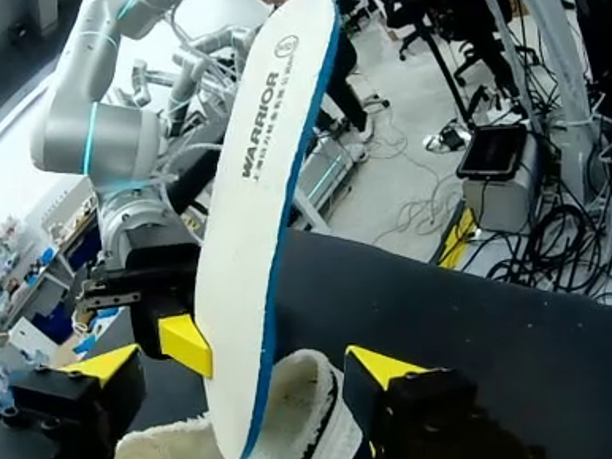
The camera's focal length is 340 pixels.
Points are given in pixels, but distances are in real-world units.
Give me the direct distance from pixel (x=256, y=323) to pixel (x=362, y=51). 4.74 metres.
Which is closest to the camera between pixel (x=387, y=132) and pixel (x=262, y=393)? Pixel (x=262, y=393).
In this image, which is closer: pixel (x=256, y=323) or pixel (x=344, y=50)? Pixel (x=256, y=323).
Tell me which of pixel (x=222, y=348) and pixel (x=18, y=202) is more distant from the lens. Pixel (x=18, y=202).
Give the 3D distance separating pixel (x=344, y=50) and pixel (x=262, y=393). 2.45 metres.
